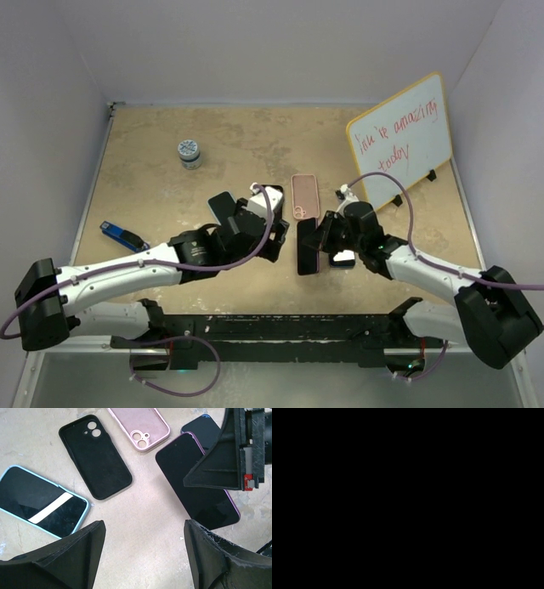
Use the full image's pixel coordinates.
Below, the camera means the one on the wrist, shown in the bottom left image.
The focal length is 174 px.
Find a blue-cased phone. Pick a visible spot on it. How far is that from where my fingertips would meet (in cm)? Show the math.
Where the fingertips would meet: pixel (145, 523), depth ≈ 14.8 cm
Blue-cased phone: pixel (37, 501), depth ≈ 27.8 cm
Ahead = object depth − fingertip depth = 27.8 − 14.8 = 13.0 cm
Right of the fingertips ≈ -18.2 cm
Down from the fingertips ≈ -1.3 cm
Total distance = √(ahead² + right² + down²) = √(13.0² + (-18.2)² + (-1.3)²) = 22.4 cm
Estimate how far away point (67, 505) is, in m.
0.282
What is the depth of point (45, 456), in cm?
30.5
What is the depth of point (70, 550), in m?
0.088
